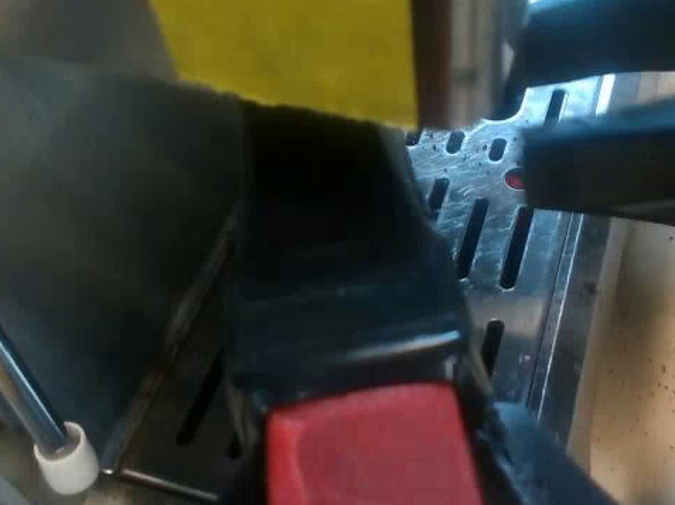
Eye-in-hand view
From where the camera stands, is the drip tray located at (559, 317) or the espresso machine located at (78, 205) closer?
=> The espresso machine.
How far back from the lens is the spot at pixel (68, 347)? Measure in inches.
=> 8.8 in.
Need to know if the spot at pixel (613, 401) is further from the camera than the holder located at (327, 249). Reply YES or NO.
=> YES.
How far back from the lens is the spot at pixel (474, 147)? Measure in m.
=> 0.313 m.
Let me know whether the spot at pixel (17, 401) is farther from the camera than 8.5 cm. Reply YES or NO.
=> YES.
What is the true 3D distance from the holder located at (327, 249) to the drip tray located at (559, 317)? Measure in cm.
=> 17.8 cm.
